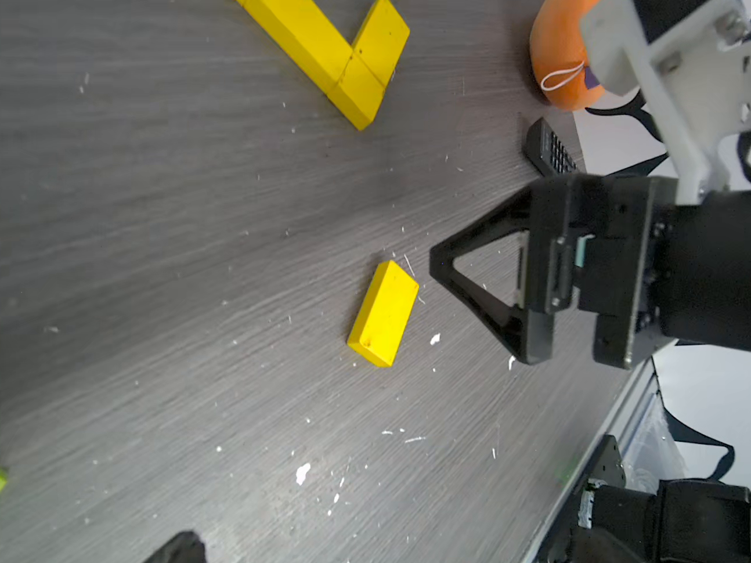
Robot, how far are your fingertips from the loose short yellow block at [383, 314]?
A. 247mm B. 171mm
B
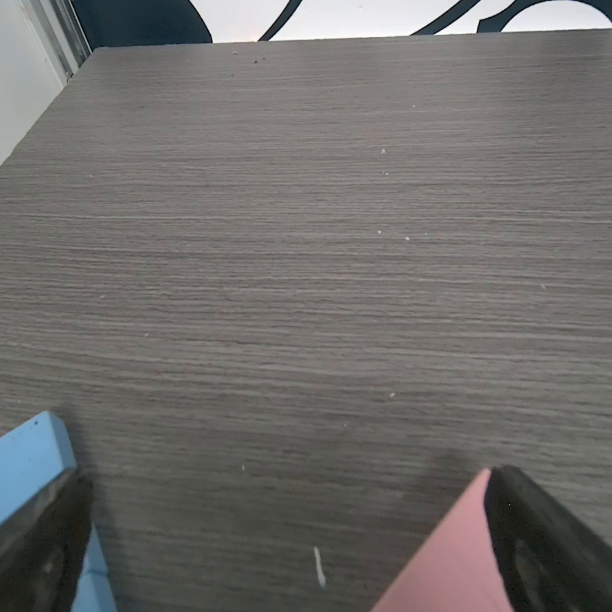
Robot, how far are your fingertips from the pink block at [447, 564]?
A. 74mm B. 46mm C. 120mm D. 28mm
A
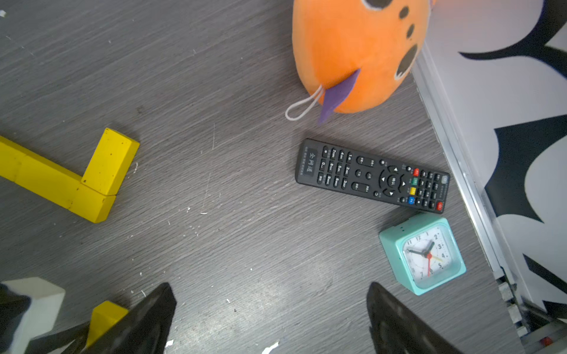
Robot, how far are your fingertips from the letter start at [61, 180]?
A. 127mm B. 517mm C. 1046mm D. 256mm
D
